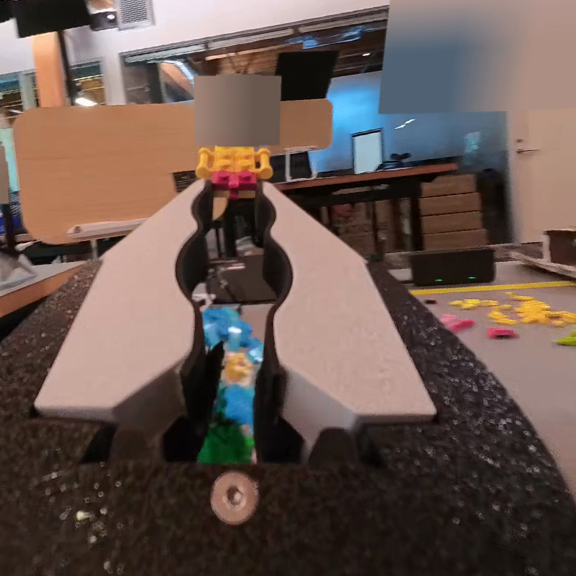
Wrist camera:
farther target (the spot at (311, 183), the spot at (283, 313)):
The spot at (311, 183)
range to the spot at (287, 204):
116 mm
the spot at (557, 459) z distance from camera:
318 mm
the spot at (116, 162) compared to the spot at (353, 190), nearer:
The spot at (116, 162)
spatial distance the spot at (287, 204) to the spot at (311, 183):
1776 mm
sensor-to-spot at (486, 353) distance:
472 mm
